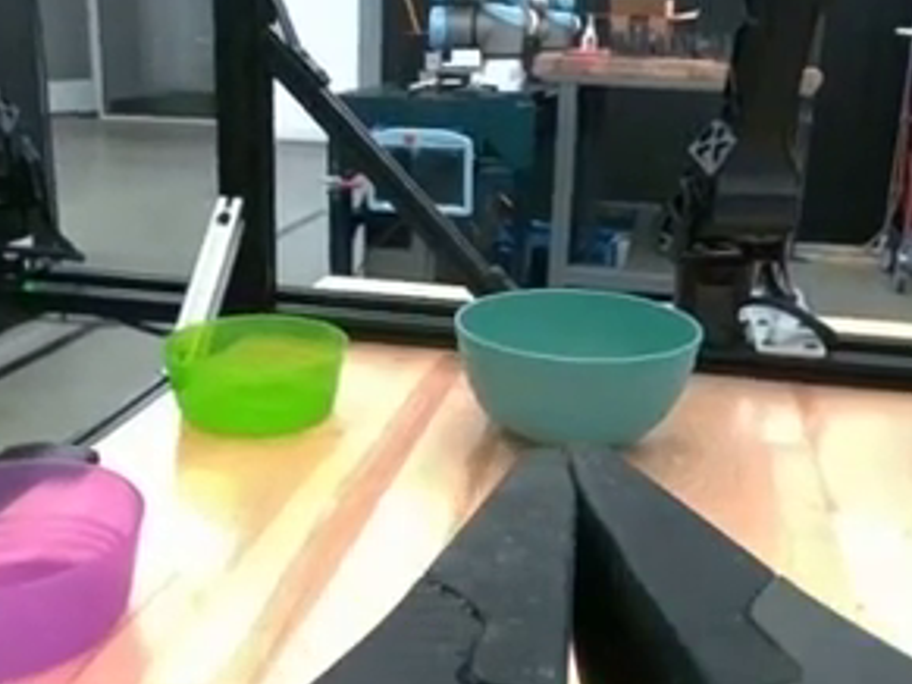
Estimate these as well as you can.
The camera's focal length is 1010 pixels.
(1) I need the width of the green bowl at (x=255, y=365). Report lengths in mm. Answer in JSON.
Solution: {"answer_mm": 104}
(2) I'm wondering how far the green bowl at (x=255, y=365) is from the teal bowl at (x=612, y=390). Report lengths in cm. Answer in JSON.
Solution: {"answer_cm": 23.1}
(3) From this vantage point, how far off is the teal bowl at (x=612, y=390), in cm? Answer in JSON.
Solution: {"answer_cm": 56.6}
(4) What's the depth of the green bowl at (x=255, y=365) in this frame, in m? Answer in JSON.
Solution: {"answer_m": 0.647}
